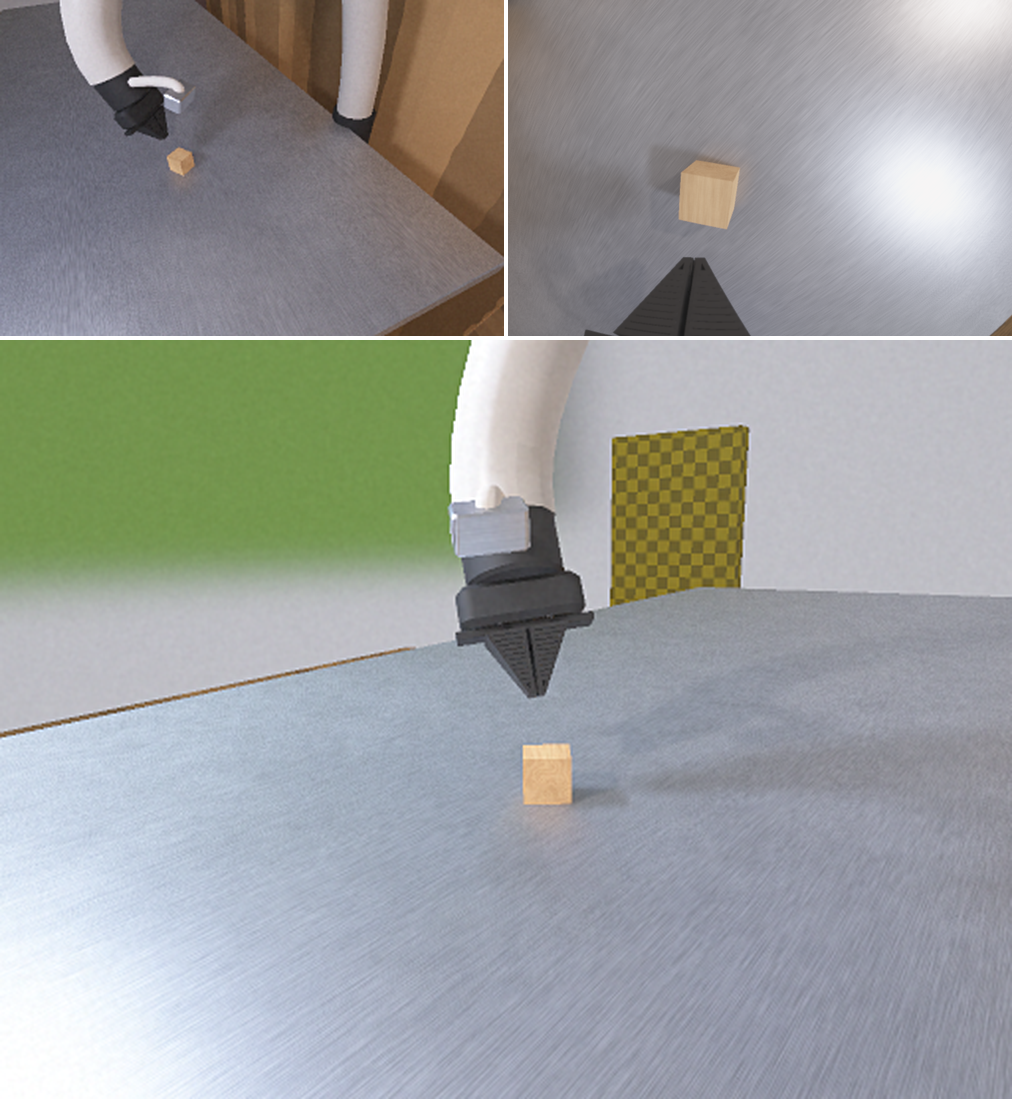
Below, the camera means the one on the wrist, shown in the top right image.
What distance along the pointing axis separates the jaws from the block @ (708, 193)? About 4.2 cm.
